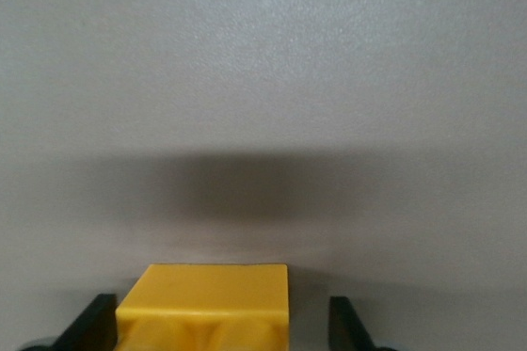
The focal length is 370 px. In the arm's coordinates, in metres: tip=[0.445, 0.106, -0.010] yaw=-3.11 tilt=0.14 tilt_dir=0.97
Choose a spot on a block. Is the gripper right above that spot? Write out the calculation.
Block: pixel (207, 290)
Spot straight below the gripper: (224, 303)
Gap right in the picture ≈ -0.003 m
Gap up in the picture ≈ 0.017 m
Picture right, in the arm's axes = (cos(yaw), sin(yaw)) = (cos(-3.11), sin(-3.11)) = (-1.000, -0.032)
Picture up, in the arm's axes = (-sin(yaw), cos(yaw)) = (0.032, -1.000)
Move = gap right · picture right + gap up · picture up = -0.003 · (-1.000, -0.032) + 0.017 · (0.032, -1.000) = (0.004, -0.017) m
New position = tip + move = (0.445, 0.106) + (0.004, -0.017) = (0.449, 0.089) m
Length of the move = √(0.004² + (-0.017)²) = 0.017 m
Lined up (within 0.02 m)? 0.017 < 0.02, so yes
